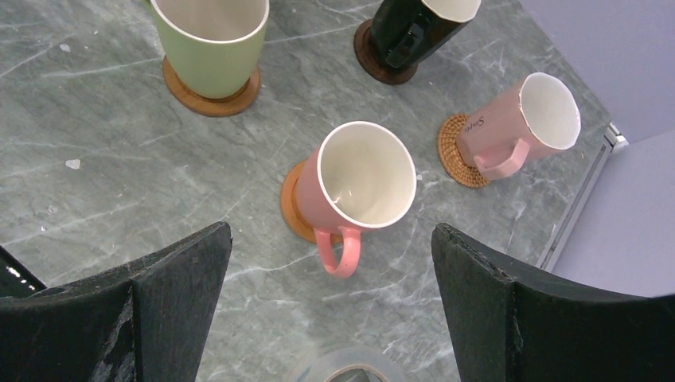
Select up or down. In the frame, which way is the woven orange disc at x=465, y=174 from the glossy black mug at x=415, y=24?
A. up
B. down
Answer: B
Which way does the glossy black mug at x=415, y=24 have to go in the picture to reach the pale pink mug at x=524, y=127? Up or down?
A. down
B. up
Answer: A
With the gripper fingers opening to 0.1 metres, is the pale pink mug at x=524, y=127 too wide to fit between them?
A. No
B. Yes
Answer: A
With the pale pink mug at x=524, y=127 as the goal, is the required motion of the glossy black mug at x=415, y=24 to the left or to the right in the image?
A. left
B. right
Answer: B
